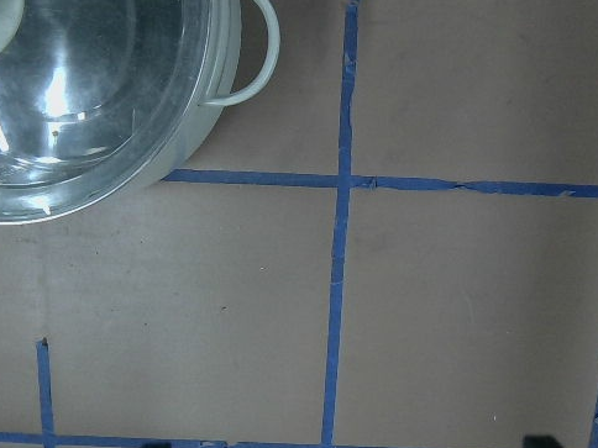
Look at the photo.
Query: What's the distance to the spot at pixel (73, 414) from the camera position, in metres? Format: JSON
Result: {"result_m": 0.491}
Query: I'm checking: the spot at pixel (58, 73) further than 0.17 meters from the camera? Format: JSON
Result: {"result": true}
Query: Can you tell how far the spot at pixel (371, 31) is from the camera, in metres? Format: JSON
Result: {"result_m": 0.426}
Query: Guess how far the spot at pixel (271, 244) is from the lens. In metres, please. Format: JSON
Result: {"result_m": 0.460}
